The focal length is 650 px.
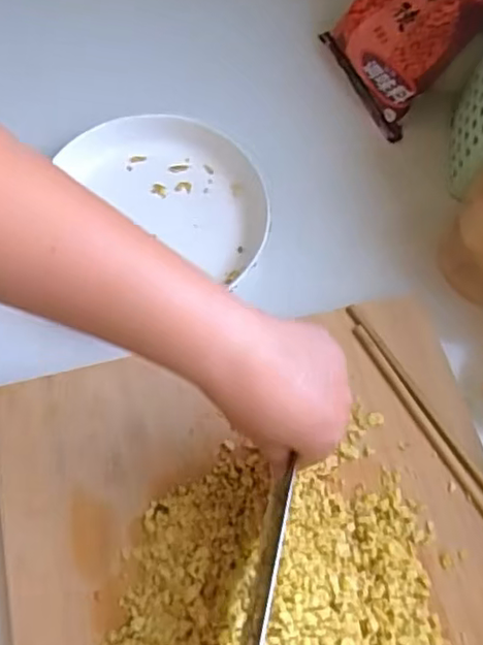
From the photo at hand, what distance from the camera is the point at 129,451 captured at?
1.643 feet

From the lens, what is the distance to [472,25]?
0.54 metres

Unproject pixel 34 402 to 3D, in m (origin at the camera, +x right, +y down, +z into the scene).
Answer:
(-0.161, 0.062, 0.511)

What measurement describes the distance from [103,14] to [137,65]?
7.4 centimetres

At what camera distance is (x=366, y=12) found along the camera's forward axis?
0.62 m

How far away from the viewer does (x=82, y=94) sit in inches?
35.28

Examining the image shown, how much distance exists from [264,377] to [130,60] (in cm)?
64.3

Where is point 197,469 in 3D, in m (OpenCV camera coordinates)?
(-0.033, 0.110, 0.501)

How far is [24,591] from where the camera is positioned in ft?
1.54

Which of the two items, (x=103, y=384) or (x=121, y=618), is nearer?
(x=121, y=618)

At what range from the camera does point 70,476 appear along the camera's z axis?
49.8 centimetres

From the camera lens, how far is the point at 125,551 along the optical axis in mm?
479

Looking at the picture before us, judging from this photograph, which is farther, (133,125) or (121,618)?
(133,125)

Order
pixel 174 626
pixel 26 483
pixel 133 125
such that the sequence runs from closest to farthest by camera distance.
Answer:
pixel 174 626
pixel 26 483
pixel 133 125

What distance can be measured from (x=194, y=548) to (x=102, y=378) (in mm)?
144

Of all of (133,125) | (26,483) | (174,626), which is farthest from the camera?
(133,125)

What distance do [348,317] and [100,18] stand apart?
0.54 metres

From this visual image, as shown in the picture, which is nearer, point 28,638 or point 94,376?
point 28,638

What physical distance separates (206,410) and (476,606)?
0.23 metres

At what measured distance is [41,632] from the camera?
0.46m

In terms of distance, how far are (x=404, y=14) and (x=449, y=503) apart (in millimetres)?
432

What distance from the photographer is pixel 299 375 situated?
0.36m

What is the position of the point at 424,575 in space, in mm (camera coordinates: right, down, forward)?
(130, 179, 478)
